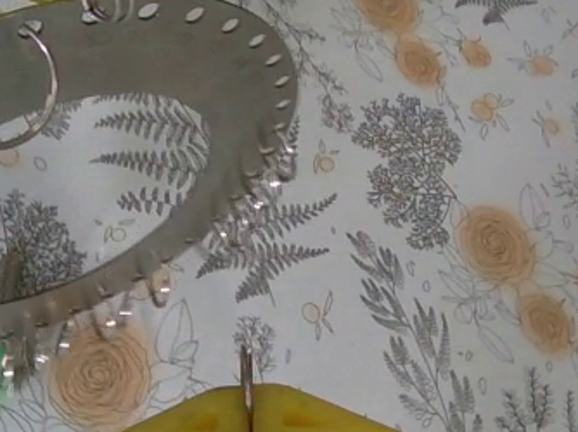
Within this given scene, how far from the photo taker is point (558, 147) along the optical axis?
374mm

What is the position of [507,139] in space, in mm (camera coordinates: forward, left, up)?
(366, -116, 41)

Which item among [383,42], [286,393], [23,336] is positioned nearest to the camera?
[286,393]

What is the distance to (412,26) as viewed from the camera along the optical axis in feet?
1.240

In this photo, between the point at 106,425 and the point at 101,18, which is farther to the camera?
the point at 106,425

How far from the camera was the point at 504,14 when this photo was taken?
406 millimetres

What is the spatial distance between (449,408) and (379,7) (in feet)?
0.704

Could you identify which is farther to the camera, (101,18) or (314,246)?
(314,246)

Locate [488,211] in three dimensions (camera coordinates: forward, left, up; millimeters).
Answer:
(343, -98, 3)

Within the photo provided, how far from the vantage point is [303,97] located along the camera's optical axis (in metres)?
0.335

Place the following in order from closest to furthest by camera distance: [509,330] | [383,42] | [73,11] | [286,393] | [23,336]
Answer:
[286,393], [73,11], [23,336], [509,330], [383,42]

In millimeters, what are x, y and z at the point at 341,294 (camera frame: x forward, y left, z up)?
(300, -22, -34)

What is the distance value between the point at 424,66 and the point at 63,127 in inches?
7.69

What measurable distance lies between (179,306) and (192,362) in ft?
0.074

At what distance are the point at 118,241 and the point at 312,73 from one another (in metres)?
0.134

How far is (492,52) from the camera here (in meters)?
0.389

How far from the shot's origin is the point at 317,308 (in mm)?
294

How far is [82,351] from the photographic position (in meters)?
0.256

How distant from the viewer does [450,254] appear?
0.325 metres

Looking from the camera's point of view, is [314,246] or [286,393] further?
[314,246]

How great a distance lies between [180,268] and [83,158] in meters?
0.064

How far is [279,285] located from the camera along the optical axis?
29.2cm

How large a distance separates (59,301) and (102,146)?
8.0cm
